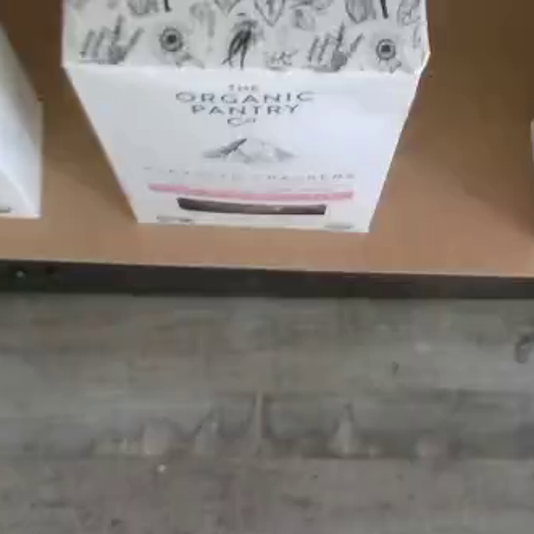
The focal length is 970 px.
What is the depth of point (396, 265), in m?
0.506
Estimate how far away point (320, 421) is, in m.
0.562
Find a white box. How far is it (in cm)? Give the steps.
Pixel: (239, 112)
Opposite edges: (89, 116), (405, 116)
Span in the image = 405 - 89 = 316 px
Physical span: about 11.7 cm
Depth = focal length * physical span / span in the image = 970 * 11.7 / 316 = 35.9 cm
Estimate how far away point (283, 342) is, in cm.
56.8
